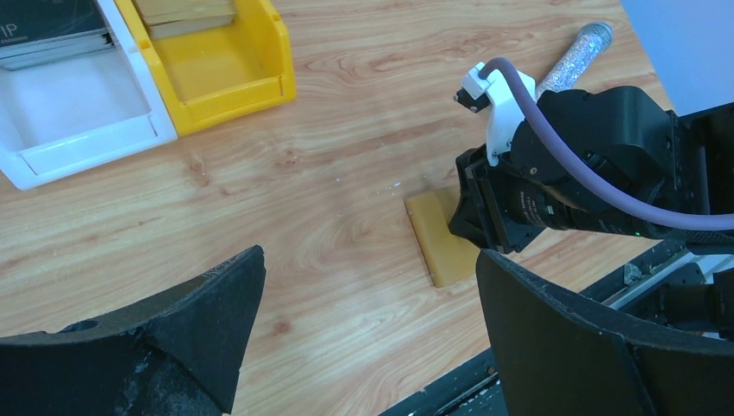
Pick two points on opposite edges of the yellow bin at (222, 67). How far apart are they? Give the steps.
Physical span: about 12.1 cm
Edge pixels: (149, 68), (284, 24)
Apparent span = sqrt((284 - 149)^2 + (68 - 24)^2) = 142 px
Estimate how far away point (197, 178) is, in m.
0.359
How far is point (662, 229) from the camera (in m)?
0.220
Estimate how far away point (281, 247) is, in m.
0.371
